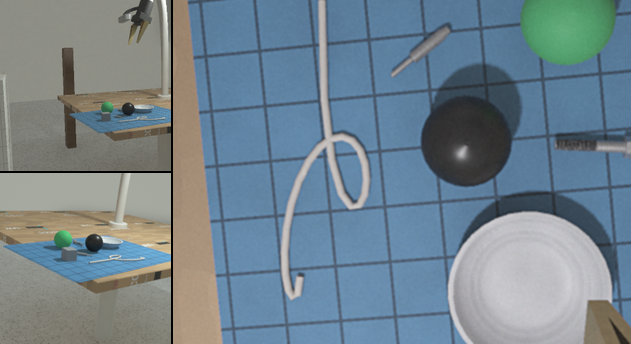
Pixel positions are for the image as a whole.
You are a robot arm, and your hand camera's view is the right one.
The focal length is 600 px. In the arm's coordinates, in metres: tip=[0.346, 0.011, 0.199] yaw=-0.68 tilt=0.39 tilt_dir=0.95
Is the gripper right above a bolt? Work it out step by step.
Bolt: at (598, 146)
Going straight down, the gripper lands at: (428, 164)
Offset right in the image ≈ 0.109 m
Offset up in the image ≈ 0.007 m
Image right, in the arm's axes = (cos(yaw), sin(yaw)) = (cos(-0.68), sin(-0.68)) = (0.778, -0.629)
Image up, in the arm's axes = (-sin(yaw), cos(yaw)) = (0.629, 0.778)
Move = offset right × image right + offset up × image up = 0.109 × (0.778, -0.629) + 0.007 × (0.629, 0.778) = (0.089, -0.063) m
Target = tip + move = (0.346, 0.011) + (0.089, -0.063) = (0.435, -0.052) m
Distance to move = √(0.089² + (-0.063)²) = 0.109 m
Lined up (within 0.02 m)? 0.109 ≥ 0.02, so no
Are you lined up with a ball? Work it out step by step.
Ball: at (466, 141)
Going straight down, the gripper lands at: (428, 164)
Offset right in the image ≈ 0.022 m
Offset up in the image ≈ 0.015 m
Image right, in the arm's axes = (cos(yaw), sin(yaw)) = (cos(-0.68), sin(-0.68)) = (0.778, -0.629)
Image up, in the arm's axes = (-sin(yaw), cos(yaw)) = (0.629, 0.778)
Move = offset right × image right + offset up × image up = 0.022 × (0.778, -0.629) + 0.015 × (0.629, 0.778) = (0.027, -0.002) m
Target = tip + move = (0.346, 0.011) + (0.027, -0.002) = (0.373, 0.009) m
Distance to move = √(0.027² + (-0.002)²) = 0.027 m
Lined up (within 0.02 m)? 0.027 ≥ 0.02, so no
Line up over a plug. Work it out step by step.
Plug: at (424, 49)
Going straight down, the gripper lands at: (428, 164)
Offset right in the image ≈ -0.003 m
Offset up in the image ≈ 0.074 m
Image right, in the arm's axes = (cos(yaw), sin(yaw)) = (cos(-0.68), sin(-0.68)) = (0.778, -0.629)
Image up, in the arm's axes = (-sin(yaw), cos(yaw)) = (0.629, 0.778)
Move = offset right × image right + offset up × image up = -0.003 × (0.778, -0.629) + 0.074 × (0.629, 0.778) = (0.044, 0.059) m
Target = tip + move = (0.346, 0.011) + (0.044, 0.059) = (0.390, 0.070) m
Distance to move = √(0.044² + 0.059²) = 0.074 m
Already lined up (within 0.02 m)? 0.074 ≥ 0.02, so no
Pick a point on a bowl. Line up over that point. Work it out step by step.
Bowl: at (526, 291)
Going straight down, the gripper lands at: (428, 164)
Offset right in the image ≈ 0.061 m
Offset up in the image ≈ -0.088 m
Image right, in the arm's axes = (cos(yaw), sin(yaw)) = (cos(-0.68), sin(-0.68)) = (0.778, -0.629)
Image up, in the arm's axes = (-sin(yaw), cos(yaw)) = (0.629, 0.778)
Move = offset right × image right + offset up × image up = 0.061 × (0.778, -0.629) + (-0.088) × (0.629, 0.778) = (-0.008, -0.107) m
Target = tip + move = (0.346, 0.011) + (-0.008, -0.107) = (0.338, -0.096) m
Distance to move = √((-0.008)² + (-0.107)²) = 0.107 m
Already lined up (within 0.02 m)? 0.107 ≥ 0.02, so no
